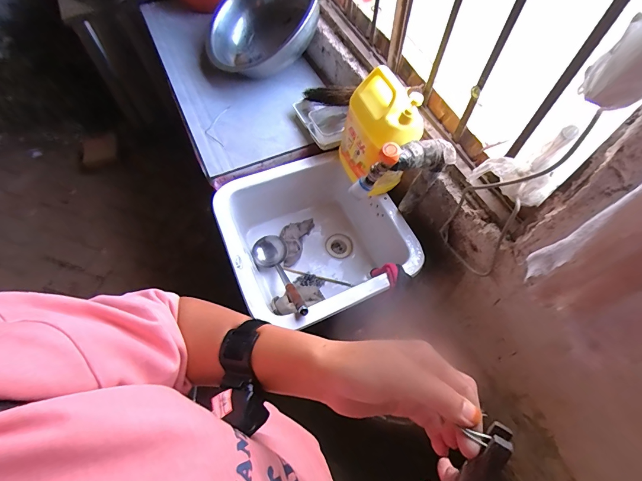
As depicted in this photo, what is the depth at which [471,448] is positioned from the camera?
0.780 feet

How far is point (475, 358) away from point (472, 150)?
1.828ft

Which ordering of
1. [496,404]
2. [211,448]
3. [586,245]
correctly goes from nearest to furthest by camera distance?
1. [211,448]
2. [586,245]
3. [496,404]

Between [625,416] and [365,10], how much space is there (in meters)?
1.150

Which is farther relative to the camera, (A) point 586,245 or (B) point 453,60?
(B) point 453,60

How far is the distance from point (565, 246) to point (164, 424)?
44.3 centimetres

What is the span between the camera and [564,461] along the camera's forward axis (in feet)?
2.581

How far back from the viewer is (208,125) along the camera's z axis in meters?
1.050

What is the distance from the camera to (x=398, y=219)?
94.7cm

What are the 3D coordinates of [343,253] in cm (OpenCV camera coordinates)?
(7.0, 4.2, 108.2)

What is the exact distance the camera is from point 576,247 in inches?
15.19

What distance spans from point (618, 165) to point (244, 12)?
1.150 meters

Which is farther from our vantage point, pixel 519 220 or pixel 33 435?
pixel 519 220

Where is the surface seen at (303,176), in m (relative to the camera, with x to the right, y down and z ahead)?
(-0.052, -0.188, 1.010)

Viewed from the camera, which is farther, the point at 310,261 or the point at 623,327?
the point at 310,261

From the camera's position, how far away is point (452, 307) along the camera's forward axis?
96.2 cm

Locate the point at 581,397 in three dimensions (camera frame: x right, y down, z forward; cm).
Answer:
(50.5, 30.4, 66.2)

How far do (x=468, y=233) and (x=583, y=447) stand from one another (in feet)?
1.606

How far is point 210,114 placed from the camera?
3.523ft

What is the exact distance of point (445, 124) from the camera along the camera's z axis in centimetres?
85.3

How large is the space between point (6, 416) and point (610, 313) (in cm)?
53.2

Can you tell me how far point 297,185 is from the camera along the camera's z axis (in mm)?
1028

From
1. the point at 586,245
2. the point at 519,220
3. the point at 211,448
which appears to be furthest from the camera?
the point at 519,220
